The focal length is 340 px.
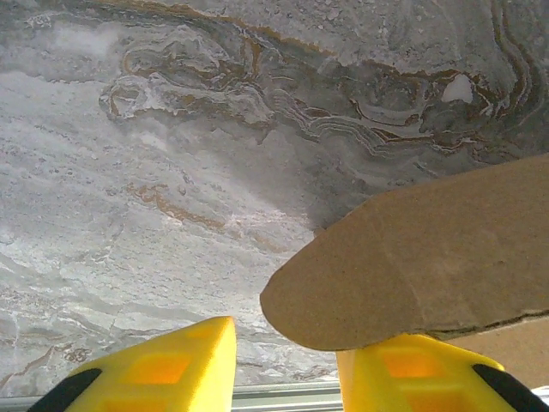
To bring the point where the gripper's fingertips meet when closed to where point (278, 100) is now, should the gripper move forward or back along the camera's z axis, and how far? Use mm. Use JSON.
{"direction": "forward", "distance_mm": 118}

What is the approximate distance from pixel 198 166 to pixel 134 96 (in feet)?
0.187

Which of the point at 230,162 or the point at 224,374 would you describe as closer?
the point at 224,374

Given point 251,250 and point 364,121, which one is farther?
point 251,250

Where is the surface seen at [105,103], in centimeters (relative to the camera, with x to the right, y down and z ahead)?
(-10.5, -6.3, 20.3)

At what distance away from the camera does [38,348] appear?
29.1 cm

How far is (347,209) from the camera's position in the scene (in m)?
0.253

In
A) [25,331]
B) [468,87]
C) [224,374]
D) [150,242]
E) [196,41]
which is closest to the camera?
[224,374]

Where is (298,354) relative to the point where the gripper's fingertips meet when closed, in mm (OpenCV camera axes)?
(17, 108, 232)

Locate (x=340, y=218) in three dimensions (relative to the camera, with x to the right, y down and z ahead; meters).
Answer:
(0.047, 0.009, 0.256)

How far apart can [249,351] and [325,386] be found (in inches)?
3.97

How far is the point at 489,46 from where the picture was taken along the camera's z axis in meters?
0.207

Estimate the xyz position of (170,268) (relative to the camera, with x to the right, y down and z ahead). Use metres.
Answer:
(-0.085, 0.048, 0.263)

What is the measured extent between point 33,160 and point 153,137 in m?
0.079

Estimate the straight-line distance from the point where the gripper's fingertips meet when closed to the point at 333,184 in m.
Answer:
0.162

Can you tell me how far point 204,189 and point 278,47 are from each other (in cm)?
10.3

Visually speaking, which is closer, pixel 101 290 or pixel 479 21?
pixel 479 21

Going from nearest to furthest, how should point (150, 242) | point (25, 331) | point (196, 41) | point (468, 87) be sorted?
point (196, 41)
point (468, 87)
point (150, 242)
point (25, 331)

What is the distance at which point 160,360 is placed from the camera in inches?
2.79

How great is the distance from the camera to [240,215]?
0.810ft

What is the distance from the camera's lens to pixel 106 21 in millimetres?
183

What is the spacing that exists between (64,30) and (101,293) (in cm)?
19.0

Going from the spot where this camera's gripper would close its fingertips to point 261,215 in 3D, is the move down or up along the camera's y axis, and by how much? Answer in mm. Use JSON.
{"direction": "up", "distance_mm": 28}

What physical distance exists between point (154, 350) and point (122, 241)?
0.650 feet

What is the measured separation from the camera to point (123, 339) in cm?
29.5

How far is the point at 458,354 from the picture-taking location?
0.217 ft

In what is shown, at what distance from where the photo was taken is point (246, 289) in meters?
0.281
